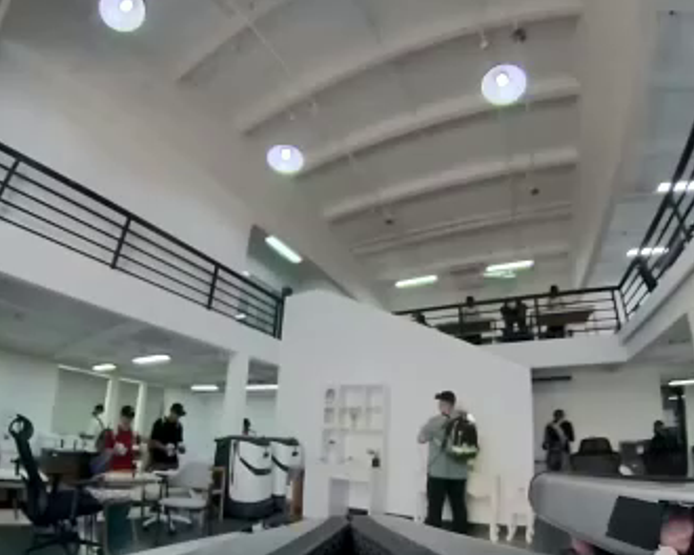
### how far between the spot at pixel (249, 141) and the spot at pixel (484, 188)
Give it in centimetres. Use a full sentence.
The estimated distance from the spot at pixel (484, 188) to the spot at pixel (249, 141) is 451.0 centimetres.

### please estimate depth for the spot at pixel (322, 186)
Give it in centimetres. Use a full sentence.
The estimated depth of the spot at pixel (322, 186) from the camera is 658.5 centimetres.

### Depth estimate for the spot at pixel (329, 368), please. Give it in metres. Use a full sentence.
The spot at pixel (329, 368) appears at a camera distance of 4.562 metres.

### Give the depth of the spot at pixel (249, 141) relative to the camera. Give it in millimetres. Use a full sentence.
The spot at pixel (249, 141) is at a depth of 5646 millimetres.

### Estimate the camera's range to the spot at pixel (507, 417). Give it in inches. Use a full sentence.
Looking through the camera, the spot at pixel (507, 417) is about 128.7 inches away.

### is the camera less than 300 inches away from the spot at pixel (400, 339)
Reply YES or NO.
YES

